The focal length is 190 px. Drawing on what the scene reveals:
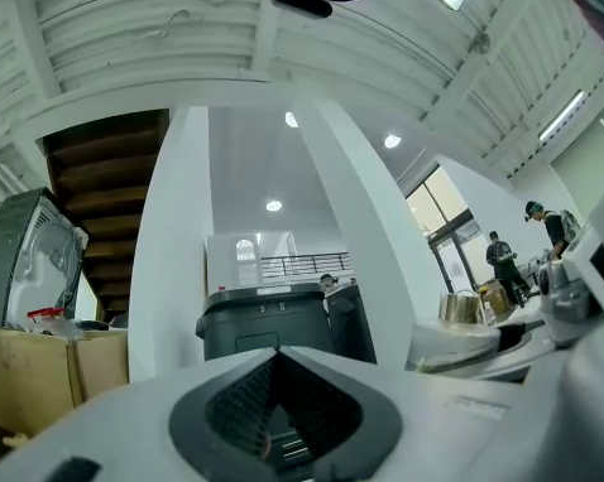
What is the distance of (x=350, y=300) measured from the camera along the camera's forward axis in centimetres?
103.2

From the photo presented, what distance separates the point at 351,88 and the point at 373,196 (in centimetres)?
140.7

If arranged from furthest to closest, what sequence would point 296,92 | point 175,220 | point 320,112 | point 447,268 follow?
point 447,268
point 296,92
point 320,112
point 175,220

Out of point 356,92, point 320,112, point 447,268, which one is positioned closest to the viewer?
point 320,112

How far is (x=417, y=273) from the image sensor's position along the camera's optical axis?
0.591 m

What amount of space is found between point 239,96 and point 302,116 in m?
0.485

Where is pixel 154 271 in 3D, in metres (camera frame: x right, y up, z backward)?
(-0.506, -0.102, -0.535)

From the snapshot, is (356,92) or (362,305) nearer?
(362,305)

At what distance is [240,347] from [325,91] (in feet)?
5.380

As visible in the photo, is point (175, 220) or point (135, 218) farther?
point (135, 218)

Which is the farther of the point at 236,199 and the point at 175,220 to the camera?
the point at 236,199

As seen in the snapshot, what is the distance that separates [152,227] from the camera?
60.2 centimetres

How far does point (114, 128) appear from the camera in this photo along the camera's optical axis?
1.038 meters

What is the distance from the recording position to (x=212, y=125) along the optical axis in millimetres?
3655

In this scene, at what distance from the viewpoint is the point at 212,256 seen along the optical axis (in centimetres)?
171.1

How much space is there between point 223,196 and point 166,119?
4.341m

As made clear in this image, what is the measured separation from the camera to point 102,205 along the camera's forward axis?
3.964ft

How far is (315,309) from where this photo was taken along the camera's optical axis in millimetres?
787

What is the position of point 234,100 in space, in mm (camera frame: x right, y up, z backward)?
(-450, 1034, -1166)

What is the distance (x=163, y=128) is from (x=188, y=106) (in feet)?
1.065

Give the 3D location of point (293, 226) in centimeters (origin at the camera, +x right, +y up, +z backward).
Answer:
(-28.8, 53.1, -692.1)

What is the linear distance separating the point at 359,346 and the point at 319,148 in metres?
1.095

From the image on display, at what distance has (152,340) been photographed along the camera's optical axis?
432 millimetres
